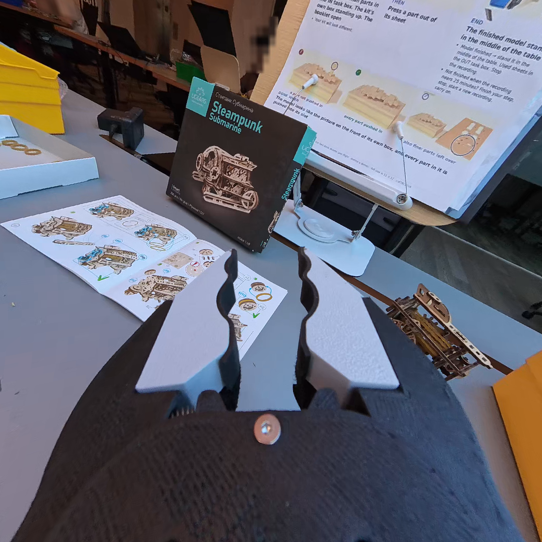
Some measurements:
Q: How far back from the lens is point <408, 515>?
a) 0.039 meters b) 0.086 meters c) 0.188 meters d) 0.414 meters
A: a
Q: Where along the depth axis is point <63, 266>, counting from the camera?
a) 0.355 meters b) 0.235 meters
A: b
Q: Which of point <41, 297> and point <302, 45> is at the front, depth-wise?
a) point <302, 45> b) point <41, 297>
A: b
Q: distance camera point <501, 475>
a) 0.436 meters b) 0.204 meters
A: b
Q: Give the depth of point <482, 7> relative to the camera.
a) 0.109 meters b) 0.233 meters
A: b
